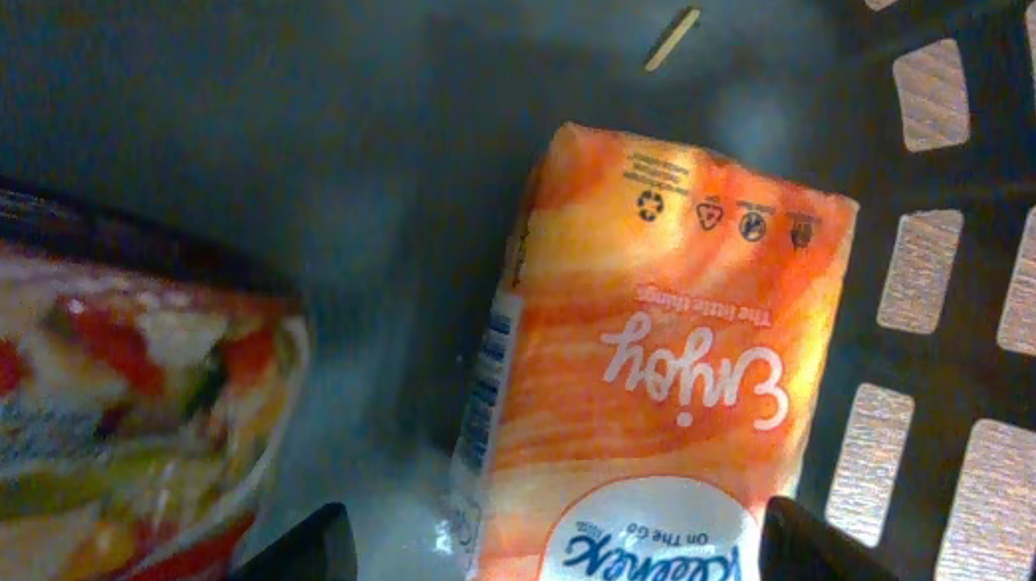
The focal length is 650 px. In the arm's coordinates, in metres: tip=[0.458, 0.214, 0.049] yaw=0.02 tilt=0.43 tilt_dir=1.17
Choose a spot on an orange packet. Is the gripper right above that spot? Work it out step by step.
Orange packet: at (649, 365)
Going straight down, the gripper lands at: (551, 528)
Error right in the image ≈ 0.014 m
Error up in the image ≈ 0.025 m
Image right, in the arm's axes = (cos(yaw), sin(yaw)) = (cos(0.02), sin(0.02)) = (1.000, 0.020)
Image up, in the arm's axes = (-sin(yaw), cos(yaw)) = (-0.020, 1.000)
Move = error right × image right + error up × image up = 0.014 × (1.000, 0.020) + 0.025 × (-0.020, 1.000) = (0.013, 0.025) m
Target = tip + move = (0.458, 0.214) + (0.013, 0.025) = (0.471, 0.239) m
Distance to move = √(0.013² + 0.025²) = 0.028 m
Lined up (within 0.02 m)? 0.028 ≥ 0.02, so no
